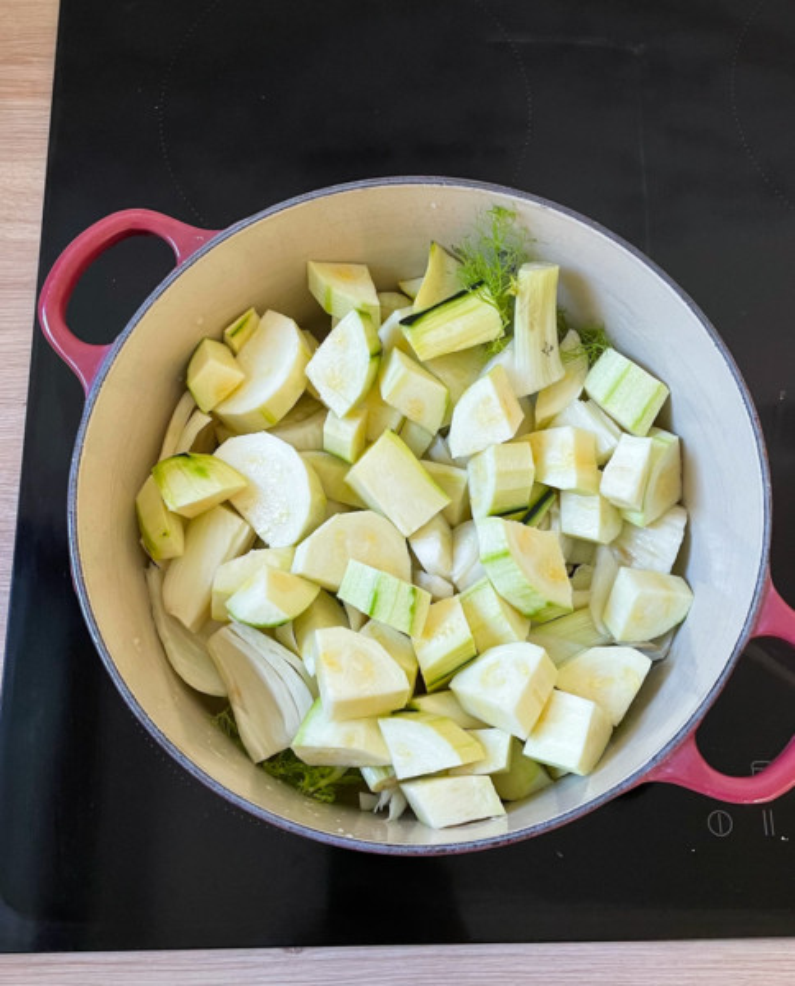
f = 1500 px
(1) What depth would a depth sensor at the camera report for the chopped zucchini located at (452, 326)?
A. 62.0 cm
B. 168.6 cm
C. 102.3 cm
D. 278.0 cm
Solution: A
(2) Distance of the pot rim located at (418, 847) relative to the chopped zucchini located at (452, 326)?
A. 21.1 cm
B. 37.8 cm
C. 11.8 cm
D. 67.6 cm
Solution: A
(3) What depth does the camera see the pot rim located at (418, 847) at?
A. 33.4 cm
B. 20.2 cm
C. 55.3 cm
Solution: C
(4) 62 cm wide hole, the pot rim located at (418, 847) pass or not
A. Yes
B. No
Solution: A
